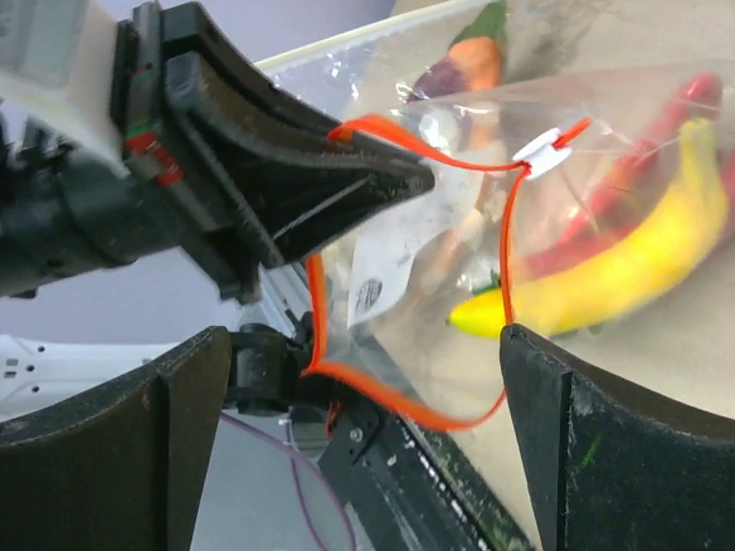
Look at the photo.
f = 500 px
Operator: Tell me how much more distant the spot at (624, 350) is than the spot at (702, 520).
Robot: 28.4 centimeters.
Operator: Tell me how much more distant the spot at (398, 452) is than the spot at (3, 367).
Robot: 8.2 centimeters.
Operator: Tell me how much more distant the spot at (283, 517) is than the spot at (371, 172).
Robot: 40.0 centimeters.
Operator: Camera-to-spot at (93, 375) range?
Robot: 43.2 centimeters.
